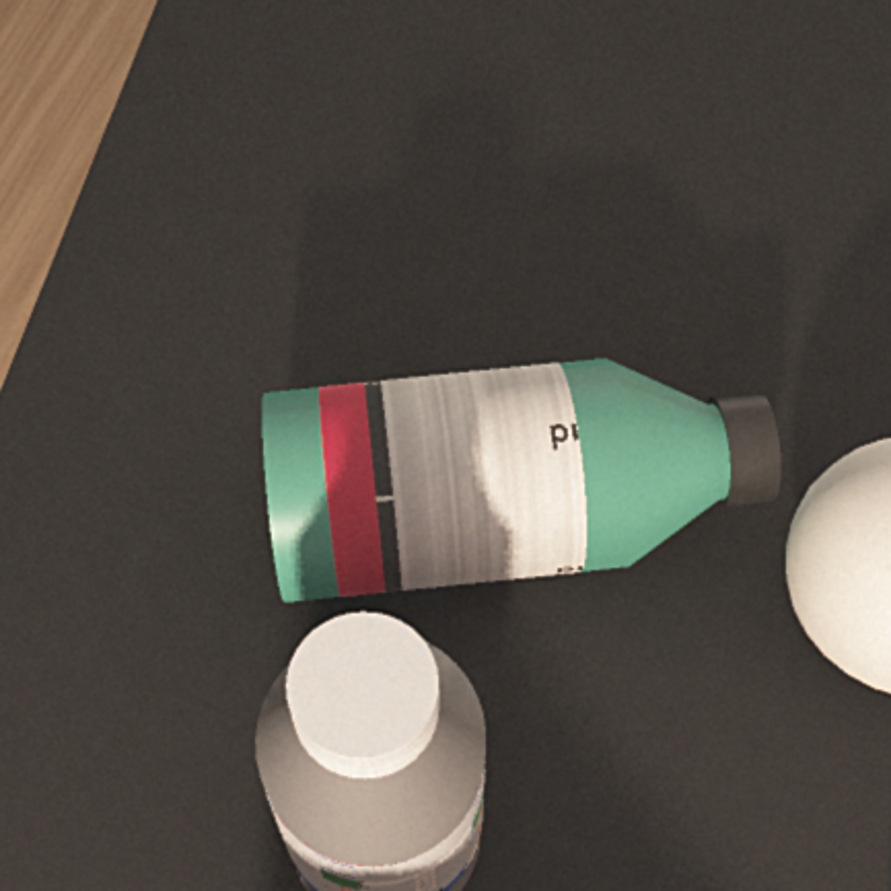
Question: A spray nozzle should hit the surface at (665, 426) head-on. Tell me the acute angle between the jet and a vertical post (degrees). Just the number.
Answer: 31

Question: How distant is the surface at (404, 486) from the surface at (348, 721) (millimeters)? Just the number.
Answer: 95

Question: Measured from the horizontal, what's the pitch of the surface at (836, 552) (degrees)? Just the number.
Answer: 53

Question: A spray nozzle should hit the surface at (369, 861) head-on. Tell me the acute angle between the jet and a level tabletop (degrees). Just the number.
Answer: 1

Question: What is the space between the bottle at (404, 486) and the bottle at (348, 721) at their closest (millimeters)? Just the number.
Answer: 31

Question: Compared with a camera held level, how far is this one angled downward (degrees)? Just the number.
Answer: 60

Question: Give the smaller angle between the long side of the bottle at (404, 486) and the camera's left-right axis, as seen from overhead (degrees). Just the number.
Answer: 7

